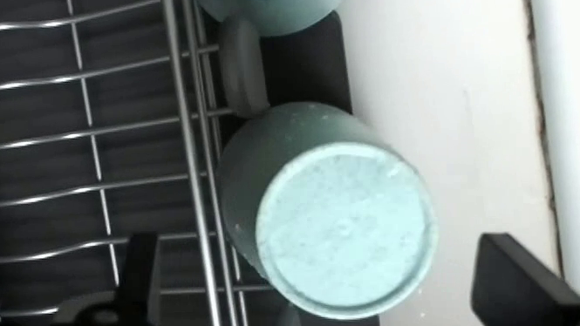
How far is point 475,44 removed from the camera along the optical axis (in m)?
0.335

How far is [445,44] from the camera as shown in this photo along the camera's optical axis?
33.9 centimetres

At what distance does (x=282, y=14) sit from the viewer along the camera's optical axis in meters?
0.282

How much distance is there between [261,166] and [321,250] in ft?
0.124

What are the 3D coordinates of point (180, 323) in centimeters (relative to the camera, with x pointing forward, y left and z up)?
(34.0, 5.9, -8.7)

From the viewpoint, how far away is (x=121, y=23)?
1.092 ft

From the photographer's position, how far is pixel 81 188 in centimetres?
34.6

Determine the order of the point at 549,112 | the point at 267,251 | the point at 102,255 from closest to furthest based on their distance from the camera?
the point at 267,251, the point at 549,112, the point at 102,255

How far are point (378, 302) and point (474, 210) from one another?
0.163 meters

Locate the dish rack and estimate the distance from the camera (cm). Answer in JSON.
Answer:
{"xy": [21, 52], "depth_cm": 34.9}

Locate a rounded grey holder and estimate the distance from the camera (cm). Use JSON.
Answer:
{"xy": [242, 68], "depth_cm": 23.9}

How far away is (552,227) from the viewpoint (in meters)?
0.337

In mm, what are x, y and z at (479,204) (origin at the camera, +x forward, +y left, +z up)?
(344, -95, -22)

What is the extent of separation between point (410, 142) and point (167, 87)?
0.131 metres

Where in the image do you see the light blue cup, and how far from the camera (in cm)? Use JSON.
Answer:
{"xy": [346, 230], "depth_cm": 19.5}

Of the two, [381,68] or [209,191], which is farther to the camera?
[381,68]

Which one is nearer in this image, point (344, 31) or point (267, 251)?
point (267, 251)

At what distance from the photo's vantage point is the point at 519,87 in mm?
332

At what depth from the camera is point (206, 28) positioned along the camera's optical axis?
31.4 centimetres

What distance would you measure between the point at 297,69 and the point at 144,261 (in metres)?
0.209
